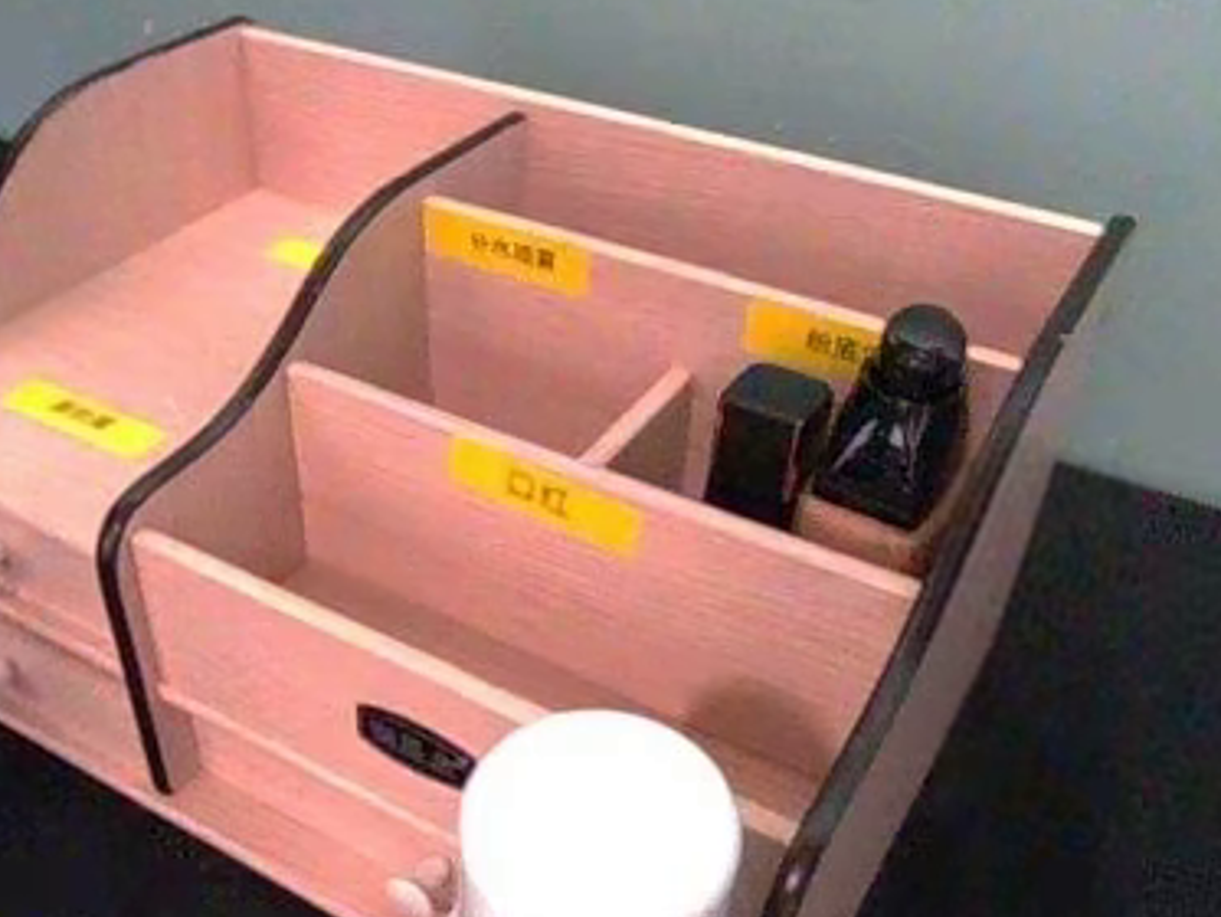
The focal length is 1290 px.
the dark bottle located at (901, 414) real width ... 2.3 cm
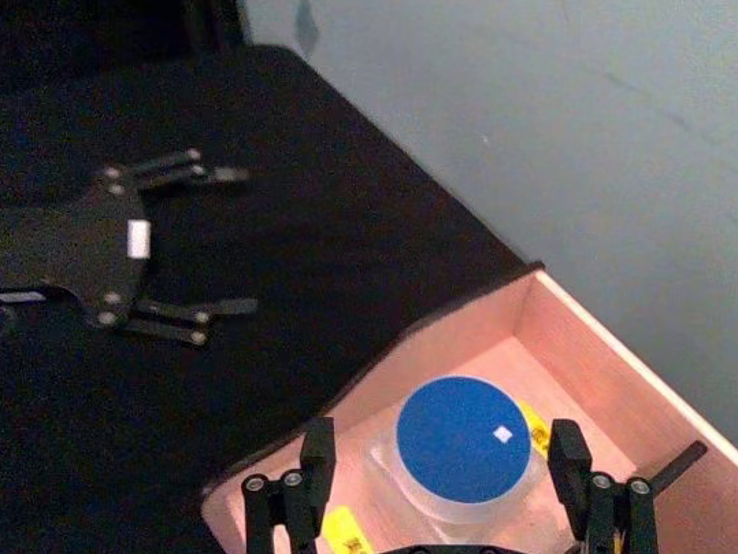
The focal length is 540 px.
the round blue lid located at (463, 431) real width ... 5.0 cm
